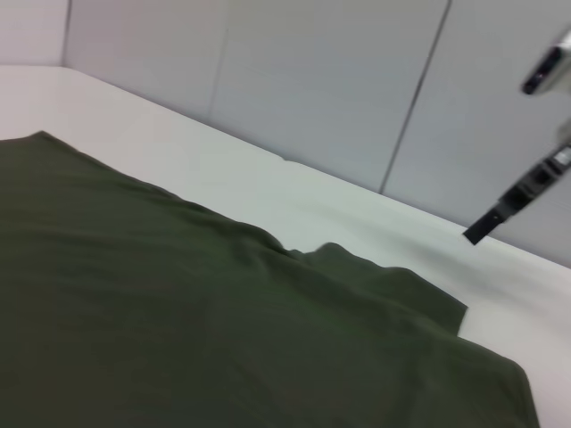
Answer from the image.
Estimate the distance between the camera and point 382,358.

~46.7 cm.

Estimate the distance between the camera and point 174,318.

~44.7 cm.

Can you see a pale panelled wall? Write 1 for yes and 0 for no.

1

